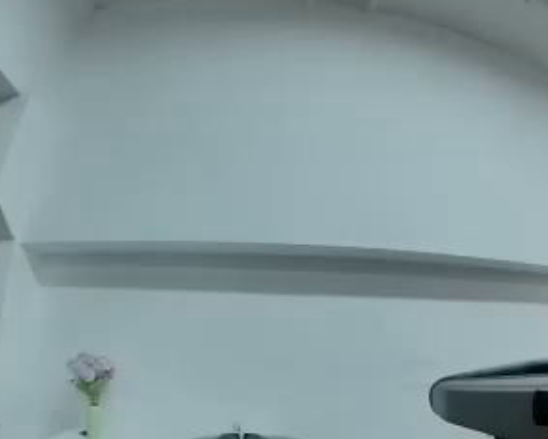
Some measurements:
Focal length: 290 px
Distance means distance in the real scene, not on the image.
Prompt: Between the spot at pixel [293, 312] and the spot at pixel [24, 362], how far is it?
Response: 112.6cm.

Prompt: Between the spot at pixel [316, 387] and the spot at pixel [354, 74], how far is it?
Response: 143.0cm.

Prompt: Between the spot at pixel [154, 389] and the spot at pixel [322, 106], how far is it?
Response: 135.9cm.

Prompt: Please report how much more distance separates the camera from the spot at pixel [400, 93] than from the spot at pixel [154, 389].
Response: 50.5cm.

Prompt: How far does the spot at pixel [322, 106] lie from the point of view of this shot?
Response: 129.7cm.

